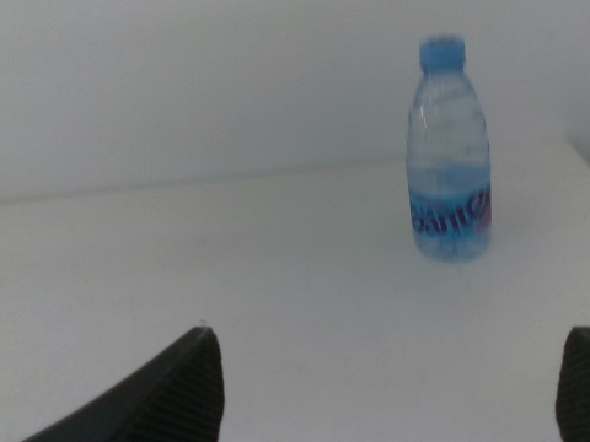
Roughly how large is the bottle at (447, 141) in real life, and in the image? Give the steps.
Actual span ≈ 16.8 cm
Edges: (445, 35), (450, 260)
Span in the image = √((450 - 445)² + (260 - 35)²) = 225 px
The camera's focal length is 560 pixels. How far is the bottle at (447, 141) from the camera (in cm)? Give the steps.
Depth = focal length · actual span / span in the image = 560 · 16.8 / 225 = 41.8 cm
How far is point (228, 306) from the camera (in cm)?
42.8
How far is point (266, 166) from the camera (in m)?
0.65
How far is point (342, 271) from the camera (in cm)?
45.4
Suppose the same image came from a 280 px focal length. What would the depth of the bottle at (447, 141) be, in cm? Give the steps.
Depth = focal length · actual span / span in the image = 280 · 16.8 / 225 = 20.9 cm
